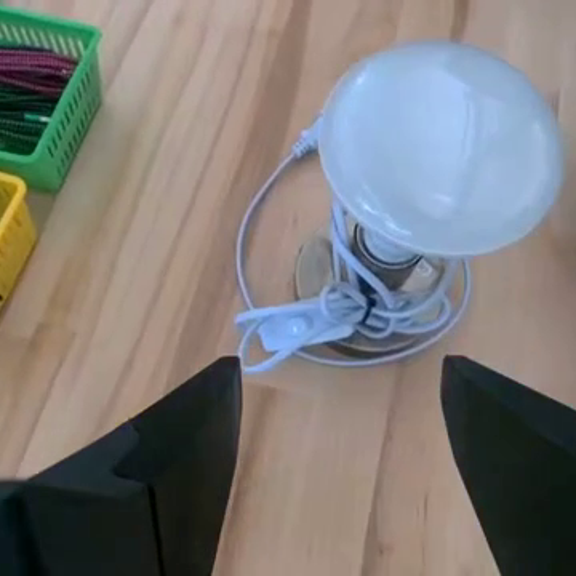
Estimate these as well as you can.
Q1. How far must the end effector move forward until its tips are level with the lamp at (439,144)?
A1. The lamp at (439,144): 0.100 m.

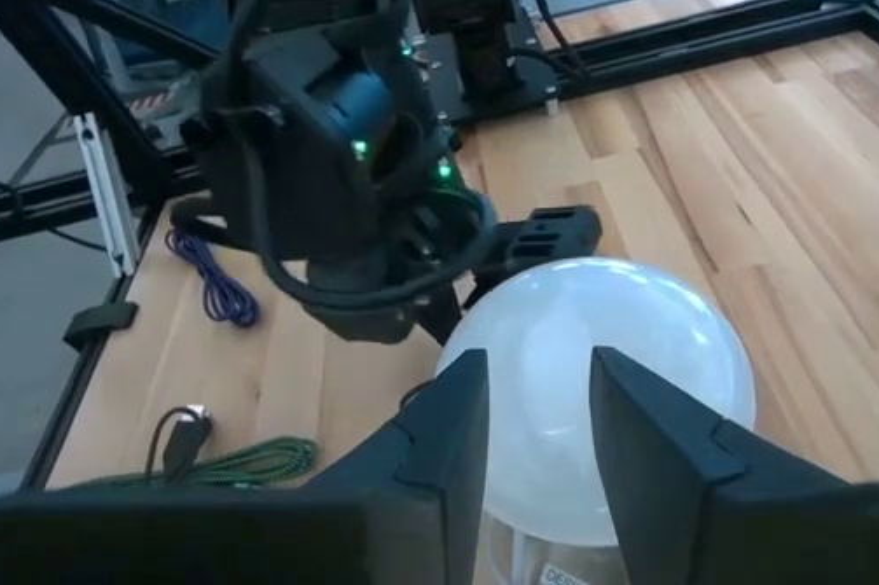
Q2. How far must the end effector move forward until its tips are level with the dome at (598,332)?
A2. The dome at (598,332): 0.058 m.

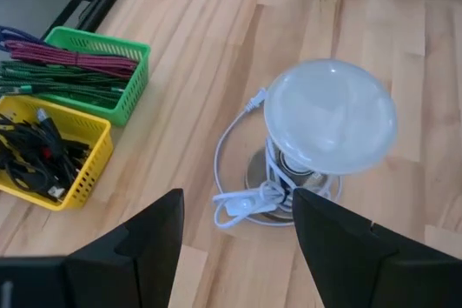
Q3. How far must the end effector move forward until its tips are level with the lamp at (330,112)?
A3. The lamp at (330,112): 0.096 m.

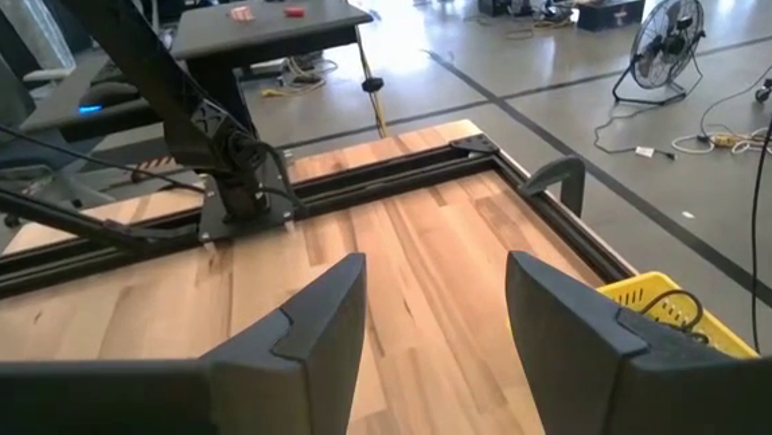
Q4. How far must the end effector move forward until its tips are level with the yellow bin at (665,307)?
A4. The yellow bin at (665,307): 0.217 m.

